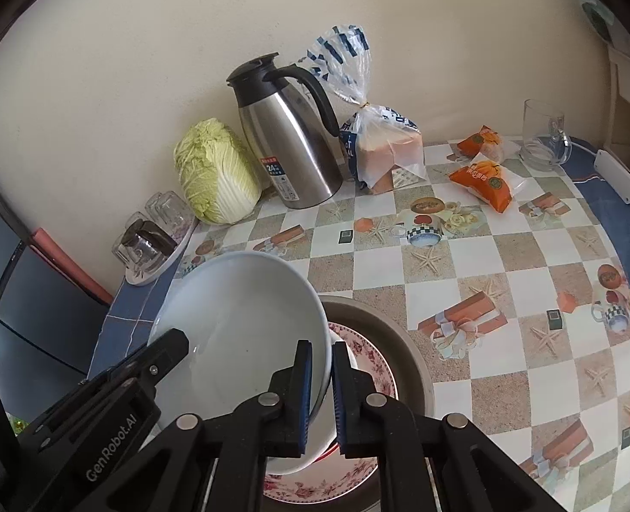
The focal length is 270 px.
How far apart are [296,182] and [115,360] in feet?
1.77

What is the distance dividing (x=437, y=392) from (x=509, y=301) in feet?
0.44

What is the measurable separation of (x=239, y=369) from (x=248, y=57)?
0.52m

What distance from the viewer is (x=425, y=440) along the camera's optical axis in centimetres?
5.7

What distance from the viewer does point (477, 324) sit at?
0.796ft

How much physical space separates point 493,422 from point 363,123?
411mm

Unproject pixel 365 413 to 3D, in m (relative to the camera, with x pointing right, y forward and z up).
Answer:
(0.015, 0.068, -0.047)

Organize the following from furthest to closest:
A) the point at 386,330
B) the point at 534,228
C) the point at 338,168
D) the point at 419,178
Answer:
the point at 338,168 > the point at 419,178 > the point at 534,228 > the point at 386,330

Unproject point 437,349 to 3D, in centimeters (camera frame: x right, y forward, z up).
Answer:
(13.0, 24.5, -9.7)

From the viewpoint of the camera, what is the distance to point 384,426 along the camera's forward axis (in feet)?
0.20

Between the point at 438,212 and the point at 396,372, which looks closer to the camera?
the point at 396,372

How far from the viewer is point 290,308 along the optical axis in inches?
5.52

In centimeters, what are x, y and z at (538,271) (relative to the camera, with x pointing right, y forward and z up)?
(27.8, 24.2, -1.2)

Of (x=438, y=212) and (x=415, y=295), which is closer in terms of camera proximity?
(x=415, y=295)

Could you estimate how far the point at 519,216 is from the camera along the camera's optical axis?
0.977 ft

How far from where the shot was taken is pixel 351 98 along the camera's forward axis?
333 millimetres

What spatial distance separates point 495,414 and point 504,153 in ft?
1.37

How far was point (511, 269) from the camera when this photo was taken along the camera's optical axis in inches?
10.28

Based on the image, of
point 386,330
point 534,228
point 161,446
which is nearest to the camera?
point 161,446

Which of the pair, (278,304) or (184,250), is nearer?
(278,304)

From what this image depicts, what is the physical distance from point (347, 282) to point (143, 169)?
0.65 m

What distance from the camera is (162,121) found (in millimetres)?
493

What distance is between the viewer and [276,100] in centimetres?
35.1
